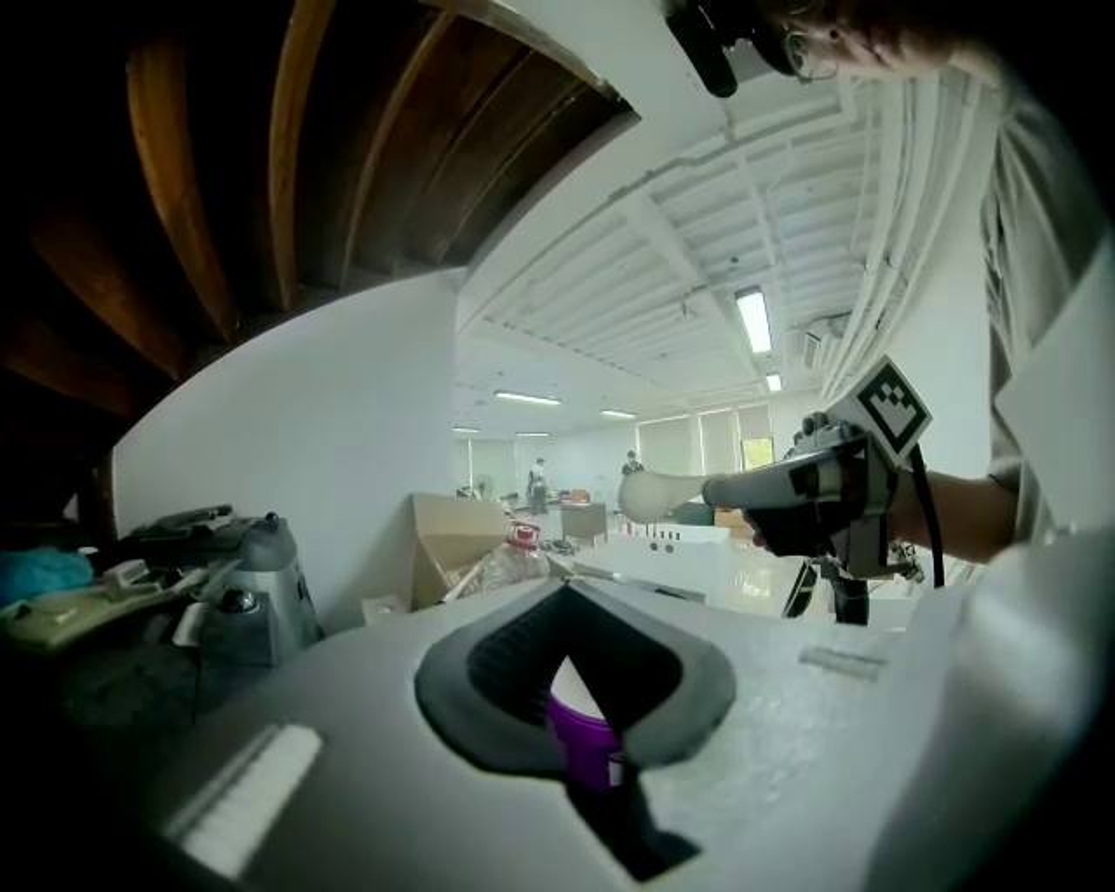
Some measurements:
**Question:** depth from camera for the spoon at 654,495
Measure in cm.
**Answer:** 21.6

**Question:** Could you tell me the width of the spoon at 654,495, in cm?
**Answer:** 4.0

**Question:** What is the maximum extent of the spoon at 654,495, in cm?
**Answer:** 6.0

